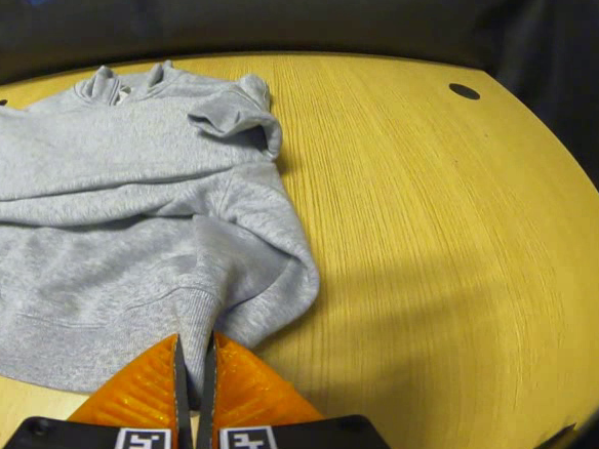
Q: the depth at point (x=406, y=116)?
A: around 38.2 centimetres
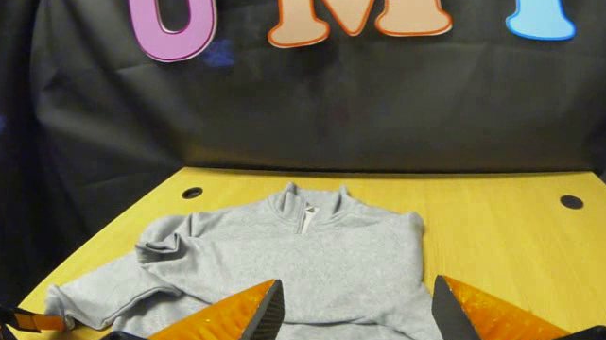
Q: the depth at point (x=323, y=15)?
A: around 52.8 centimetres
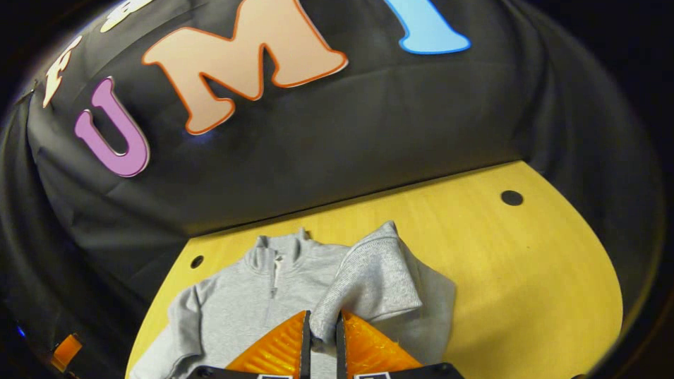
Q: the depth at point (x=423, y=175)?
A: around 51.4 centimetres
